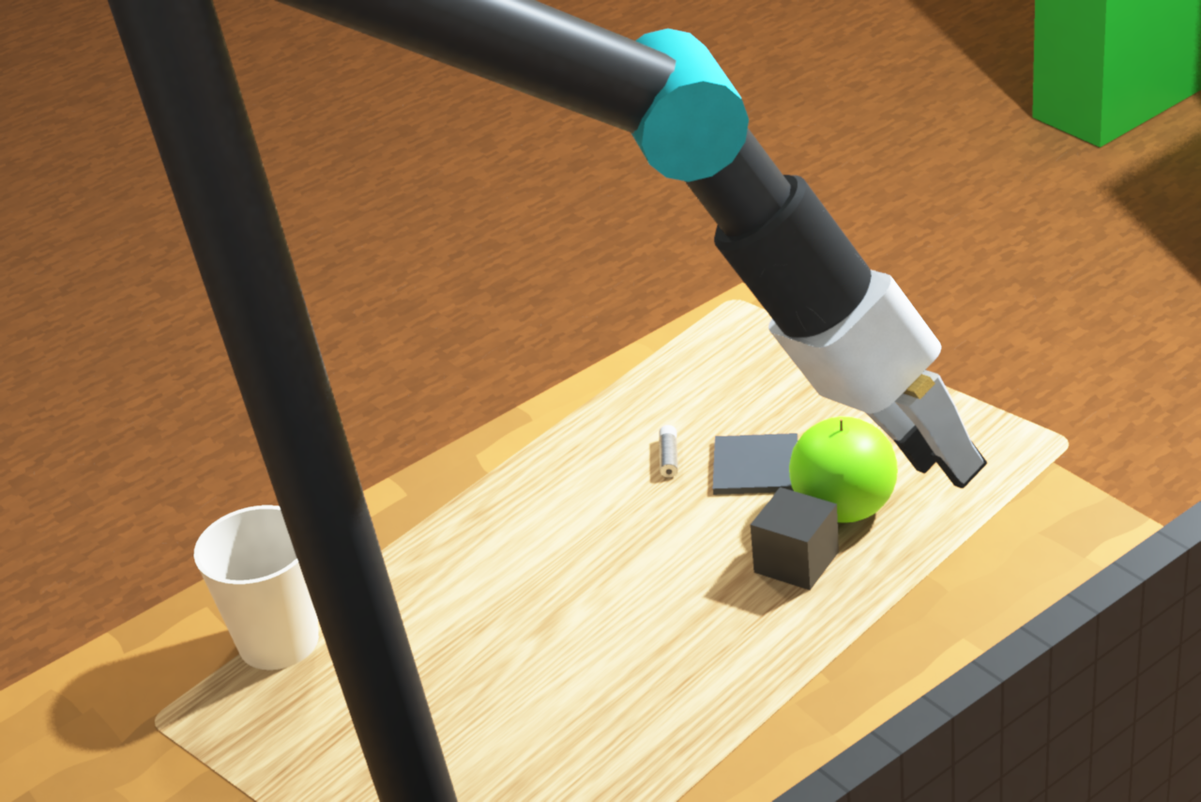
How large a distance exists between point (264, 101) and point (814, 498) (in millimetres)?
2370

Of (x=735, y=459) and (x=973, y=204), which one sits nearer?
(x=735, y=459)

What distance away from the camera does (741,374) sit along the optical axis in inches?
70.42

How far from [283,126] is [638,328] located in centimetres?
91.0

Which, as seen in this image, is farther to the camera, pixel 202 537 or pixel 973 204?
pixel 973 204

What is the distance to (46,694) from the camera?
61.59 inches

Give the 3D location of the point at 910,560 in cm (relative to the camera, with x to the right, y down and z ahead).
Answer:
(22.8, 11.7, 158.5)

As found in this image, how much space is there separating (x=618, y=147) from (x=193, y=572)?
112.1 centimetres

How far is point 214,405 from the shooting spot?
3043 mm

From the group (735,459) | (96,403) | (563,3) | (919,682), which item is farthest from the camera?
(563,3)

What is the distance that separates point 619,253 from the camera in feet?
10.666

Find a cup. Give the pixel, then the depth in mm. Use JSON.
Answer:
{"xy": [262, 606], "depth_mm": 1511}

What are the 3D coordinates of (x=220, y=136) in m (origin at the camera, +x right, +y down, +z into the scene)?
(-0.164, -0.114, 0.928)

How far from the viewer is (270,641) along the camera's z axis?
5.046ft

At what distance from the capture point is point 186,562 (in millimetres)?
2773

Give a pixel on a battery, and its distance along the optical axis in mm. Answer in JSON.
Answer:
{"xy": [668, 452], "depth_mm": 1692}

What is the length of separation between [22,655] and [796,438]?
1.324m

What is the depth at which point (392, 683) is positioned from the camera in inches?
44.56

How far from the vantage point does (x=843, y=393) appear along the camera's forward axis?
1124mm
